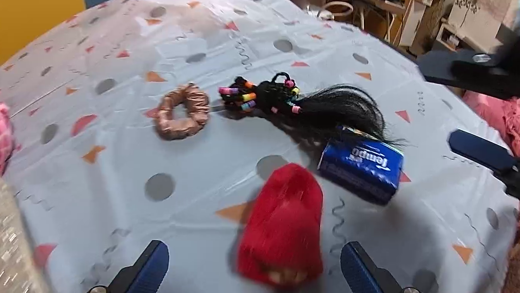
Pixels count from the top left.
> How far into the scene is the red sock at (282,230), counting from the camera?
14.2 centimeters
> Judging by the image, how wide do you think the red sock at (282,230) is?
5.0 centimeters
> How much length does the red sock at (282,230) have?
8.1 centimeters
